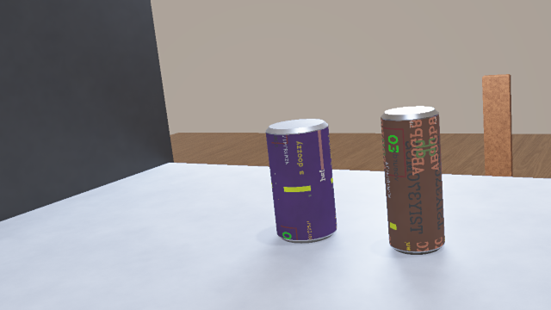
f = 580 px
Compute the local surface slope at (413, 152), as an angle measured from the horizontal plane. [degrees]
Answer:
90
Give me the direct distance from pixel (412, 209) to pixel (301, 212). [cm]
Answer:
11.7
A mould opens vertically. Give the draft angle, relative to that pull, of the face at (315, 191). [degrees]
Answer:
0
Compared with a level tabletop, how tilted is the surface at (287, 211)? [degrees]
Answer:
90
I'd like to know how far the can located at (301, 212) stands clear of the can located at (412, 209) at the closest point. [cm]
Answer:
6.4
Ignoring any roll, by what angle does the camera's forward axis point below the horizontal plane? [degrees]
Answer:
12
